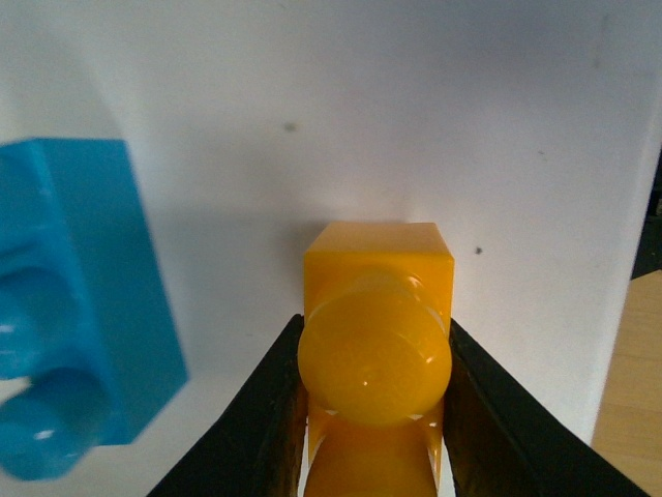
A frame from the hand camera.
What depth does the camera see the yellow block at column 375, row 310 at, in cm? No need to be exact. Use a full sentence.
From the lens, the yellow block at column 375, row 310 is about 7 centimetres away.

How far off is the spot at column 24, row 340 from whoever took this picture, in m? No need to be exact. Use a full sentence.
The camera sees the spot at column 24, row 340 at a depth of 0.11 metres.

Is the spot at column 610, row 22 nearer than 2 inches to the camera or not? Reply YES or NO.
NO

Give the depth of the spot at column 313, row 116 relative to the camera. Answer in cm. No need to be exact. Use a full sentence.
Relative to the camera, the spot at column 313, row 116 sits at a depth of 13 centimetres.

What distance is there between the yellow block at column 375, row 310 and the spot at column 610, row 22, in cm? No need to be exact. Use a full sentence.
The estimated distance from the spot at column 610, row 22 to the yellow block at column 375, row 310 is 11 centimetres.

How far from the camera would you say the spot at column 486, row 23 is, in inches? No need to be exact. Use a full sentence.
In camera coordinates, the spot at column 486, row 23 has a depth of 5 inches.

